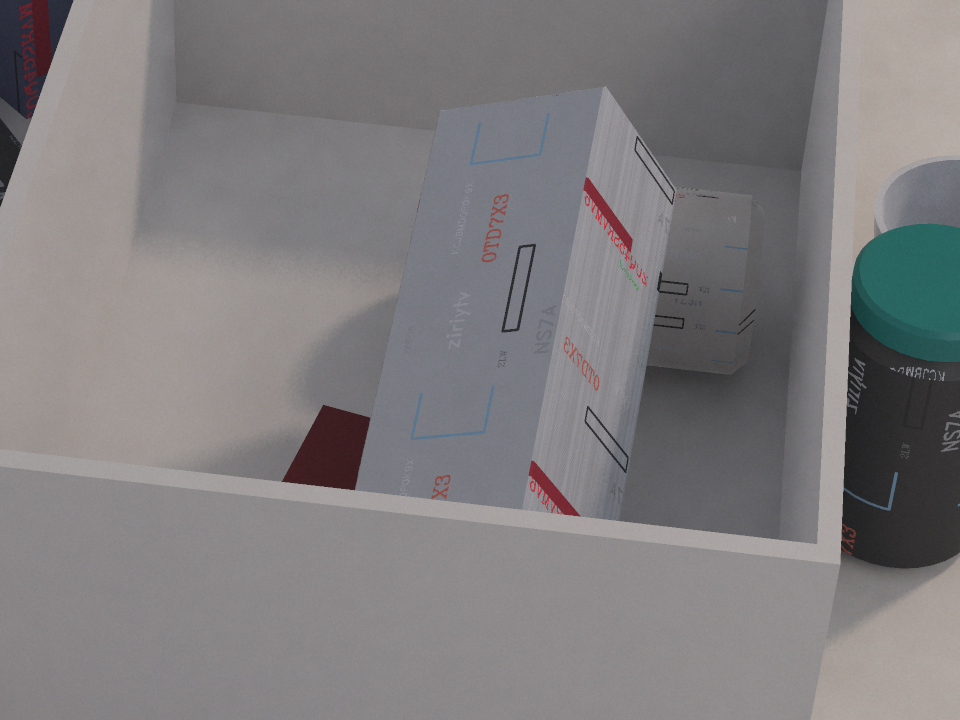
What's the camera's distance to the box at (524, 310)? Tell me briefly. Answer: Measured from the camera, the box at (524, 310) is 107.9 centimeters away.
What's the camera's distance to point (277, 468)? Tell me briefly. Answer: Measured from the camera, point (277, 468) is 120.6 centimeters away.
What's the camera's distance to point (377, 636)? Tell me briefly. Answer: Measured from the camera, point (377, 636) is 100.6 centimeters away.
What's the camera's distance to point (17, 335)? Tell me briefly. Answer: Measured from the camera, point (17, 335) is 107.8 centimeters away.
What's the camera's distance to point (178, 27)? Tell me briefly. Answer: Measured from the camera, point (178, 27) is 133.9 centimeters away.
